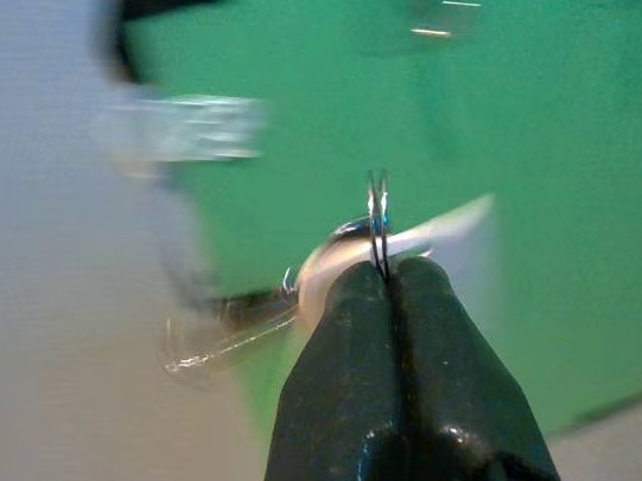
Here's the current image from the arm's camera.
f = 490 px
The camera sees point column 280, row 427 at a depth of 6 cm.
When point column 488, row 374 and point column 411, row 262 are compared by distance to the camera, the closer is point column 488, row 374.
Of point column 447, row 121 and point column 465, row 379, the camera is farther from point column 447, row 121.
